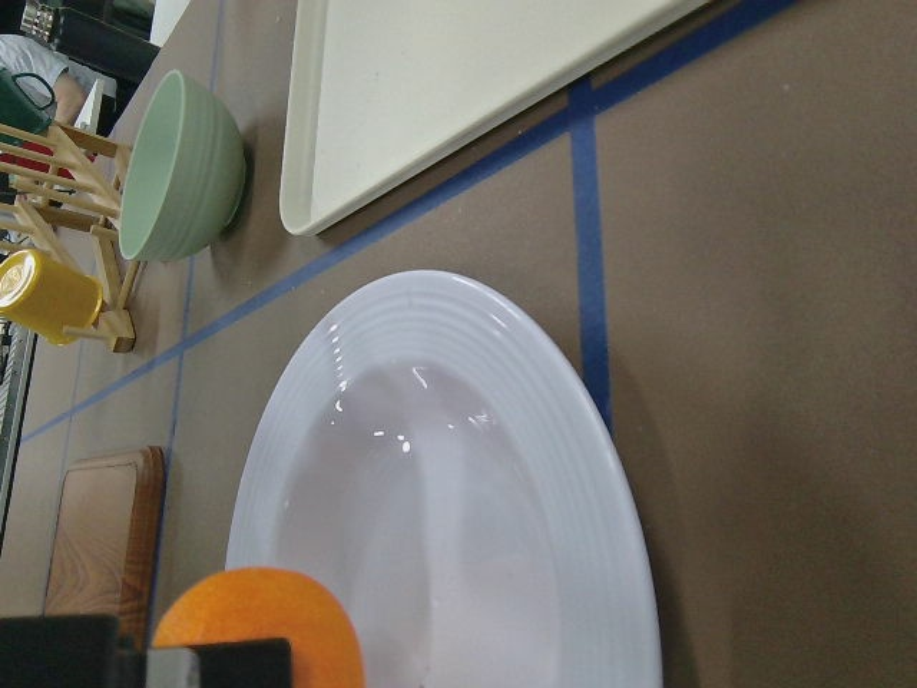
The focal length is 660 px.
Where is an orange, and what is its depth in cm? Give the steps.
Position in the image: (237, 605)
Opposite edges: (180, 596), (358, 648)
Span in the image = √((358 - 180)² + (648 - 596)²) = 185 px
Physical span ≈ 5.6 cm
Depth = focal length · physical span / span in the image = 660 · 5.6 / 185 = 20.0 cm
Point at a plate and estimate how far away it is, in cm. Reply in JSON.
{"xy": [434, 472], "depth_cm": 23.8}
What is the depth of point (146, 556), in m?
0.481
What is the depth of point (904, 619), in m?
0.130
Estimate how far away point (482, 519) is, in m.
0.216
